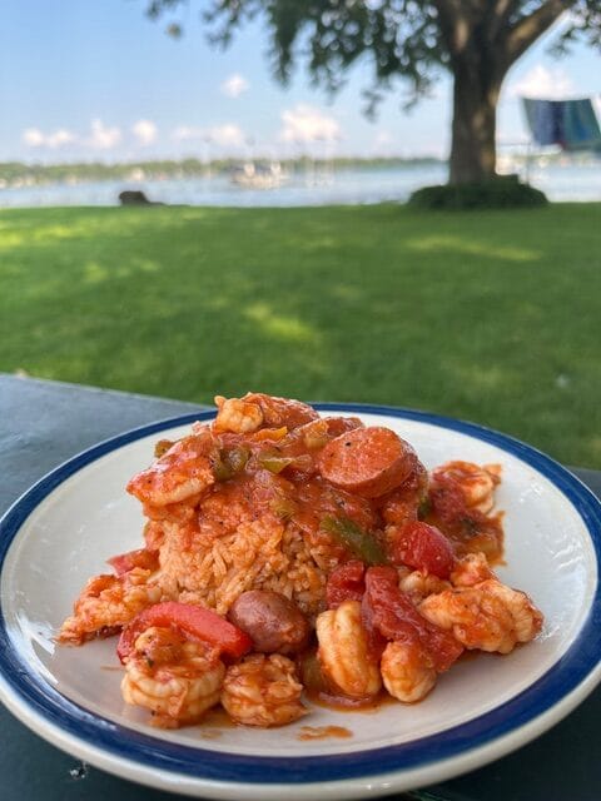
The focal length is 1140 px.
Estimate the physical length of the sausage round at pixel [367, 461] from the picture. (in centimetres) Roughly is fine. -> Approximately 4 centimetres
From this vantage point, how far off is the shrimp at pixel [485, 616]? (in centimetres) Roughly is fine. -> Approximately 40 centimetres
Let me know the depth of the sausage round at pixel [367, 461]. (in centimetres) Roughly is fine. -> Approximately 46 centimetres
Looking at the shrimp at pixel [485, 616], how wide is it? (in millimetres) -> Approximately 25 millimetres
